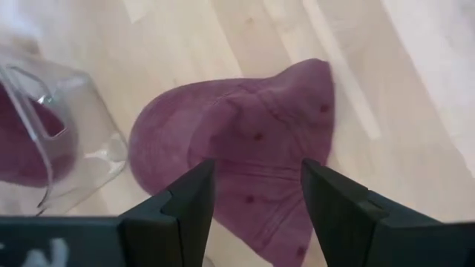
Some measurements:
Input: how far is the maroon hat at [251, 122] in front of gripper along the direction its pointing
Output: 102 mm
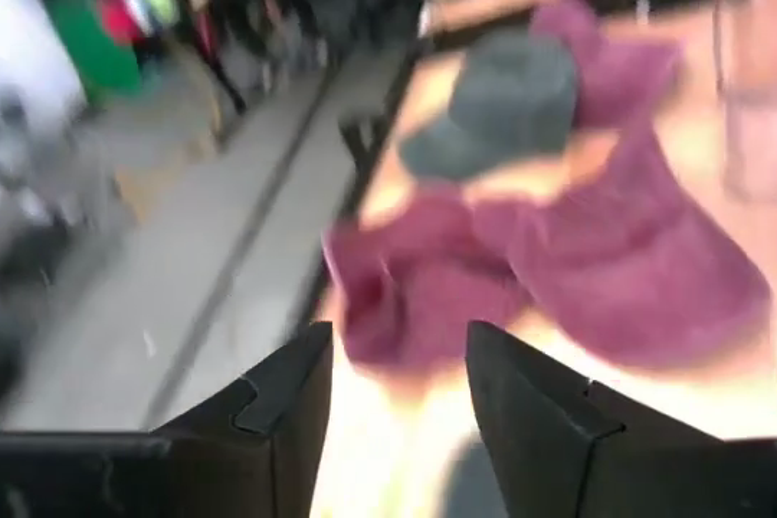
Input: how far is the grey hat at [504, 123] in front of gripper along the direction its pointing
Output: 419 mm
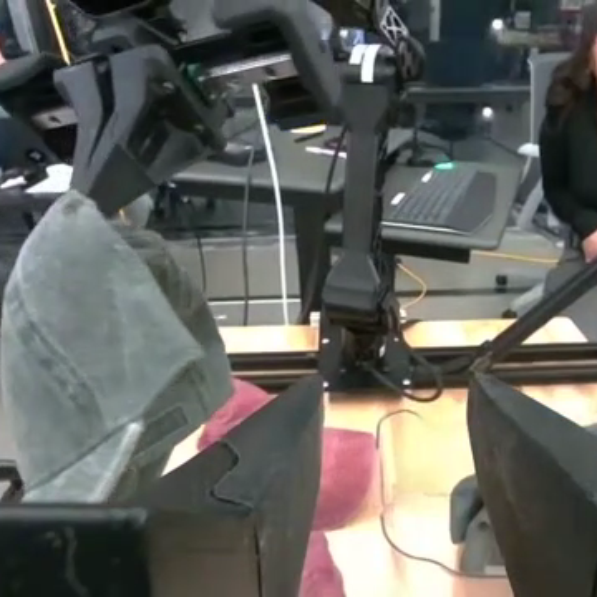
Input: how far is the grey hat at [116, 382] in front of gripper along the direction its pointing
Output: 83 mm
